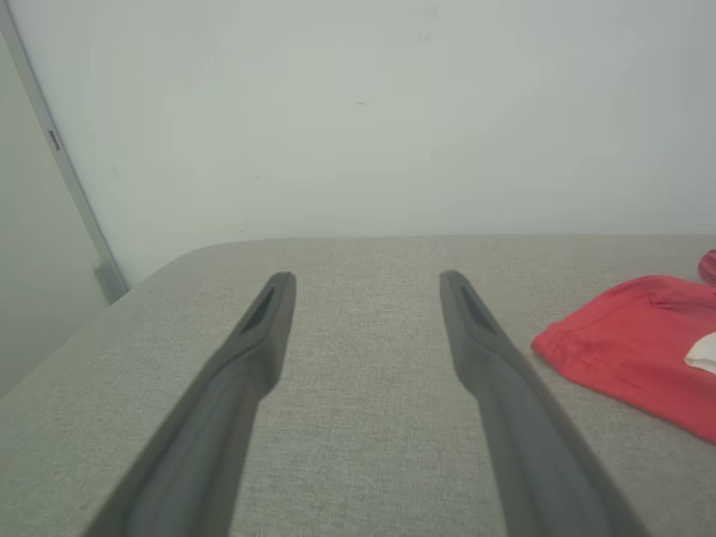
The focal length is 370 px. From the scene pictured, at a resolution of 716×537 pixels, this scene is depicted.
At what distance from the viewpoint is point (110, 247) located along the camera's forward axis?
2.777 feet

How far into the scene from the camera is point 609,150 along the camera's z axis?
0.566m

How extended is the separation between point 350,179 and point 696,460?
0.587 metres

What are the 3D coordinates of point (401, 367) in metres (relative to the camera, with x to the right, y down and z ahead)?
(0.033, 0.075, 0.279)

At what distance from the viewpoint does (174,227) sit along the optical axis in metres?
0.788

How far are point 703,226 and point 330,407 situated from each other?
2.428 feet

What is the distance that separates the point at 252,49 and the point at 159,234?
1.440 feet

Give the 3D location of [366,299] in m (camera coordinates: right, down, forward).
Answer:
(0.008, 0.030, 0.362)

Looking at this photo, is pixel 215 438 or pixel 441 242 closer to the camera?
pixel 215 438

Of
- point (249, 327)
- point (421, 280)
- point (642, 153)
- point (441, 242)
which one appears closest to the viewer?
point (249, 327)

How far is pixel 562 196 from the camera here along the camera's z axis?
0.616 m

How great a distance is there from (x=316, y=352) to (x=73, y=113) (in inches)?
28.90

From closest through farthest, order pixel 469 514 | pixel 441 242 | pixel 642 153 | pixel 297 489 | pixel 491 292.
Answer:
pixel 469 514, pixel 297 489, pixel 491 292, pixel 441 242, pixel 642 153

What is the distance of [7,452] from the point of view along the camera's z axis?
0.877 ft

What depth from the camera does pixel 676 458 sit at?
19.5 cm

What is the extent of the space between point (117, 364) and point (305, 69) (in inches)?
19.69

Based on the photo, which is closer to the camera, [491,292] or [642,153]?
[491,292]

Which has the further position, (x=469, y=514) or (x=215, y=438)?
(x=469, y=514)

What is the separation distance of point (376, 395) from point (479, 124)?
0.496 meters

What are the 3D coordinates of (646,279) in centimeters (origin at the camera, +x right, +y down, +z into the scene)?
(24.9, 1.0, 29.8)

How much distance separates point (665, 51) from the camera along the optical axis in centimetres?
48.6

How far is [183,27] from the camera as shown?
0.587 metres

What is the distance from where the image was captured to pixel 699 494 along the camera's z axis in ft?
0.584
